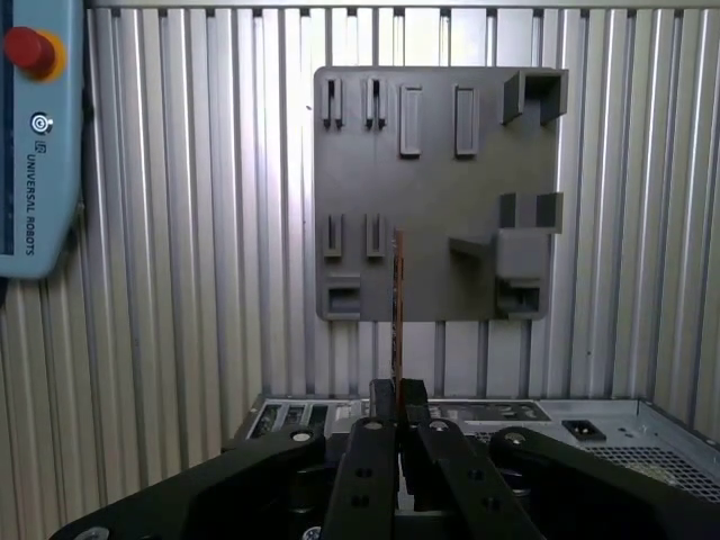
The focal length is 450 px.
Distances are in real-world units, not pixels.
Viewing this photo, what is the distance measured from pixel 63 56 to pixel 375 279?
29.8 cm

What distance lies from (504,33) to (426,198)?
0.15 m

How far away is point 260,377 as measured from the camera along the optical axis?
405 mm

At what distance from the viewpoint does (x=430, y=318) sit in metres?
0.40

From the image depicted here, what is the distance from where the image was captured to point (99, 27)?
372 mm

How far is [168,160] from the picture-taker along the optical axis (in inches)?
15.18

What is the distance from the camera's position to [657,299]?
40.0cm

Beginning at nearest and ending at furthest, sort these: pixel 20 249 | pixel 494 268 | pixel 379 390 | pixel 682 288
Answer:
pixel 379 390 → pixel 494 268 → pixel 20 249 → pixel 682 288

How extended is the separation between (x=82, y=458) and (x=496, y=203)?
445 millimetres

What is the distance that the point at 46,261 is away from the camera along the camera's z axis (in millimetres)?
354

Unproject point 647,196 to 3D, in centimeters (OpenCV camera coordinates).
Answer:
(25.4, -7.0, 39.0)

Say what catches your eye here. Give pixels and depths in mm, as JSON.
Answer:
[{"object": "round red button", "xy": [28, 51], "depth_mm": 316}, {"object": "pale blue pendant", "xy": [39, 170], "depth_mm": 344}]

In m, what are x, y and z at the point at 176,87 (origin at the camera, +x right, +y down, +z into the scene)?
(-0.158, -0.160, 0.377)

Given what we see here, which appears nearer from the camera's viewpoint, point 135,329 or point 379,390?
point 379,390

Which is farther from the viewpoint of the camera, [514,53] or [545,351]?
[545,351]

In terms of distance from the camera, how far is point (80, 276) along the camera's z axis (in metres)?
0.39

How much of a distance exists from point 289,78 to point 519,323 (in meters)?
0.29

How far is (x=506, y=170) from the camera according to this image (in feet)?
1.25
